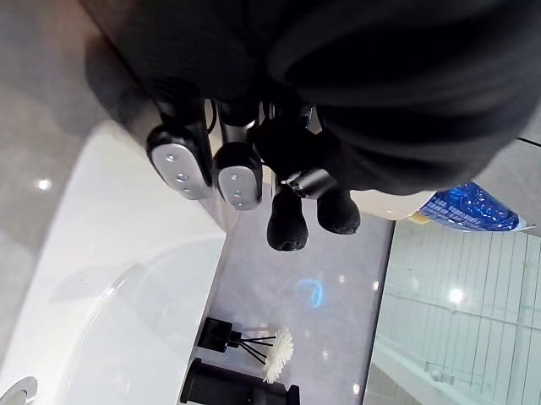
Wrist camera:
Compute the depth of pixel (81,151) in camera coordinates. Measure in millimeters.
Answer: Approximately 110 millimeters.
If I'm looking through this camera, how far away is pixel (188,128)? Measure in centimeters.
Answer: That's 8.7 centimeters.
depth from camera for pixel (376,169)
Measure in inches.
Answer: About 2.7 inches from the camera.
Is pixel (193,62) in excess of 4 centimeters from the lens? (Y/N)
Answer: Y
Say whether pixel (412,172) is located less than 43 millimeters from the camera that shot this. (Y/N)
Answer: N
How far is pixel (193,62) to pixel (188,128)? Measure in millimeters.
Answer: Around 26 millimeters, point to point.
